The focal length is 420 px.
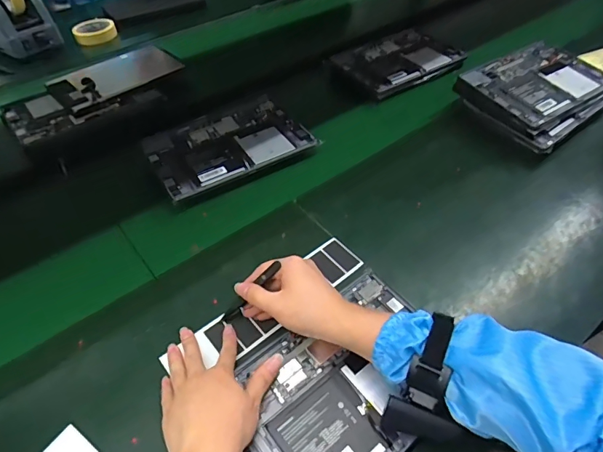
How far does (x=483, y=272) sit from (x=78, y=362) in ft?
1.632

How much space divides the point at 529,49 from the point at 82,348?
0.869 m

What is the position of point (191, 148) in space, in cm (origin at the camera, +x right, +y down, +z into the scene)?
(-17.9, -12.6, 68.6)

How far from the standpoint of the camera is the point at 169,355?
47.0cm

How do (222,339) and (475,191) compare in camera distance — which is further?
(475,191)

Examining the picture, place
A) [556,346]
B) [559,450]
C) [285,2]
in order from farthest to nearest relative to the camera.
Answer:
[285,2], [556,346], [559,450]

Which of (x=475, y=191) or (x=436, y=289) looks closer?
(x=436, y=289)

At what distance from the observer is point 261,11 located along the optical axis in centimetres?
112.2

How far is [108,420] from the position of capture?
1.408 feet

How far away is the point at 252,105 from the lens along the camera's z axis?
0.767 m

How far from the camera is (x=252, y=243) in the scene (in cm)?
57.2

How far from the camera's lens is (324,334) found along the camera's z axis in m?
0.421

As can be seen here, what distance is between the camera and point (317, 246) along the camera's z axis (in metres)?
0.575

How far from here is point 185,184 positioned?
0.628m

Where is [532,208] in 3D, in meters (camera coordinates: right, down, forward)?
(0.351, -0.026, 0.641)

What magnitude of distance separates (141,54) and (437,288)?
1390mm

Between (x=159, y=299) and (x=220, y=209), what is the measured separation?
167 millimetres

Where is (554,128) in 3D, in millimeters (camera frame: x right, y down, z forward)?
(425, -164, 707)

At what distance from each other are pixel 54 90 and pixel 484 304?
0.826 meters

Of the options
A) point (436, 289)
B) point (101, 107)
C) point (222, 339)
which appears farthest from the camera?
point (101, 107)

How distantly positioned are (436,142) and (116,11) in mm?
942

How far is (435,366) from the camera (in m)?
0.374

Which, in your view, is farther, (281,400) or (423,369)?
(281,400)
